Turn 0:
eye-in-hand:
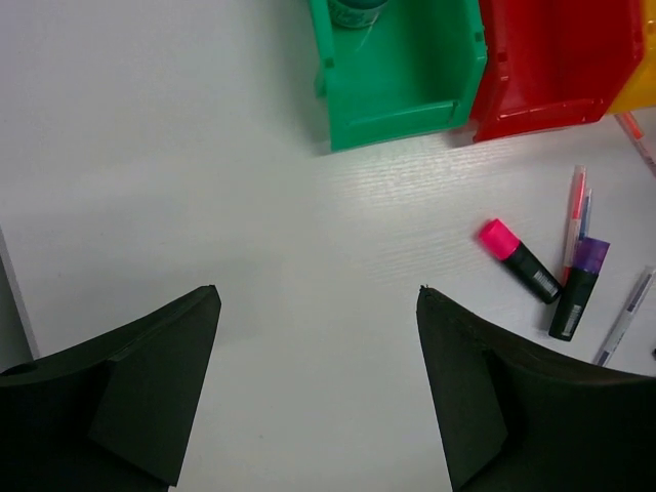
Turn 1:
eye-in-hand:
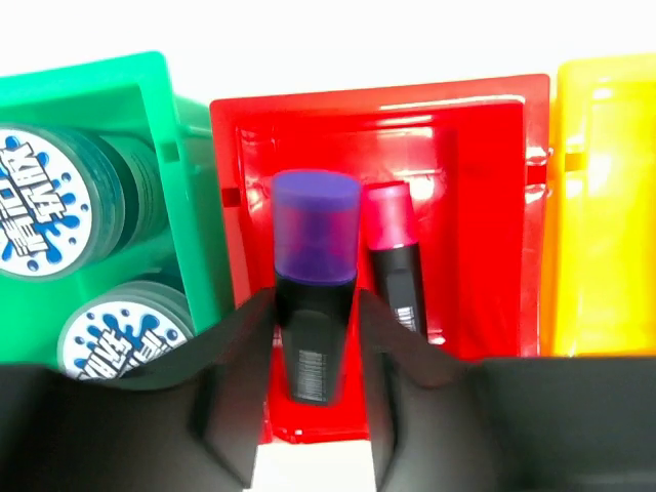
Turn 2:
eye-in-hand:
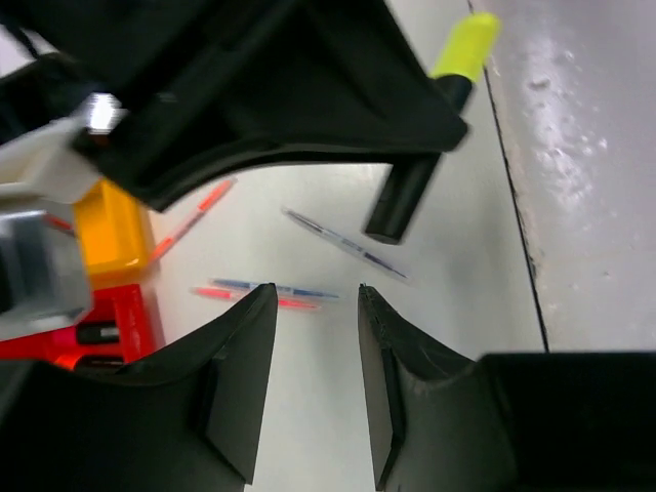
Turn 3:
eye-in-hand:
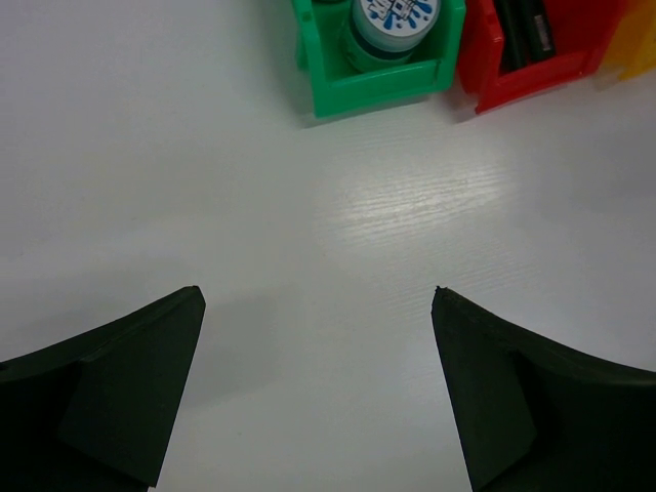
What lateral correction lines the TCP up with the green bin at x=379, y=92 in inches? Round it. Best guess: 2 inches to the right.
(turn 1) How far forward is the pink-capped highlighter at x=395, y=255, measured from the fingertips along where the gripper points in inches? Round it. Roughly 2 inches ahead of the tips.
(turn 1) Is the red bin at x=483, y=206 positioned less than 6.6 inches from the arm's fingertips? yes
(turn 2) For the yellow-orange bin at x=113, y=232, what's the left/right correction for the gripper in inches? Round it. Roughly 9 inches to the left.
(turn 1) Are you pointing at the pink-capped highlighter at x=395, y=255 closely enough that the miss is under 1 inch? no
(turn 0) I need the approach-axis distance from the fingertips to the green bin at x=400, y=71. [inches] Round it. Roughly 11 inches ahead of the tips.
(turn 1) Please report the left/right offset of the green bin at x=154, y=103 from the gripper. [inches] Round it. About 2 inches to the left.
